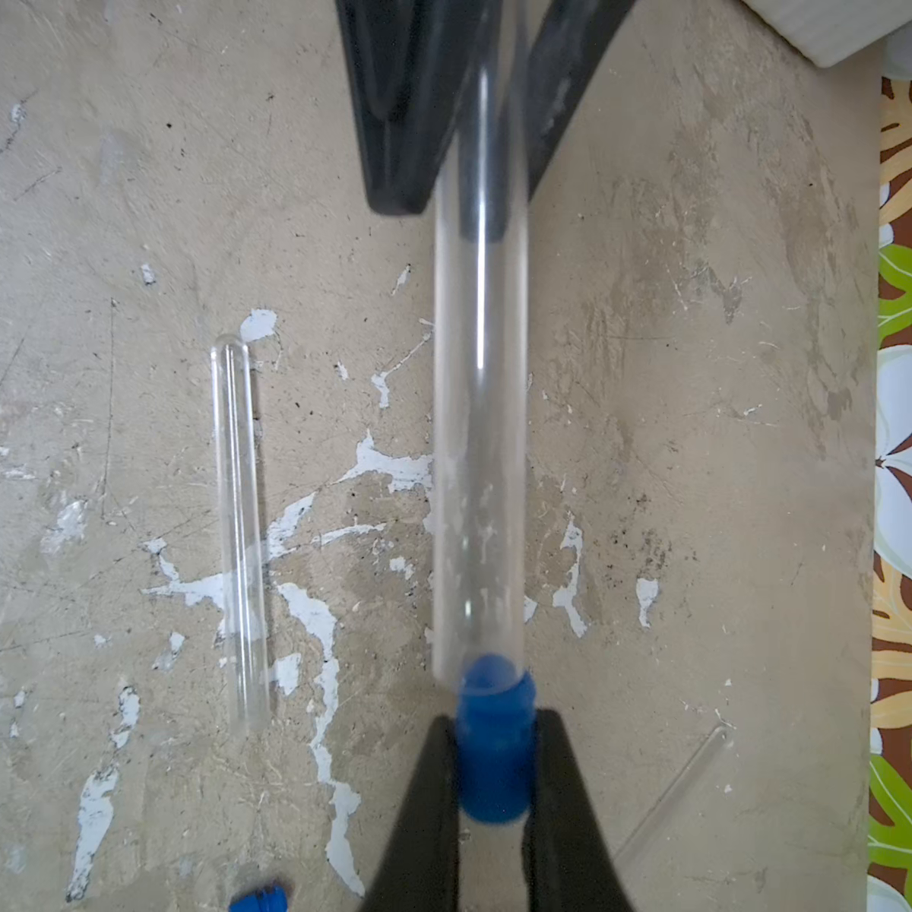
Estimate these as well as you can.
Q1. From the camera's view, is the claim 'the blue stopper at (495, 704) is not left of the tube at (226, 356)' mistaken?
A1. no

Q2. Scanning the image from left to right, is the tube passed before the blue stopper?
A2. yes

Q3. If a point cloud filter discards everything beyond a cutoff distance, which of the blue stopper or the tube could survive while the other is cut?
A3. the blue stopper

Q4. With y pointing up, when moving the mouse from the tube to the blue stopper, is the vertical offset positive or negative?
A4. negative

Q5. If this photo were converted to a disparity image with closer points shown lighter, which would be darker, the tube or the blue stopper?
A5. the tube

Q6. If the robot must leave behind whichever item appears nearer the top of the photo, which of the tube or the blue stopper does it take?
A6. the blue stopper

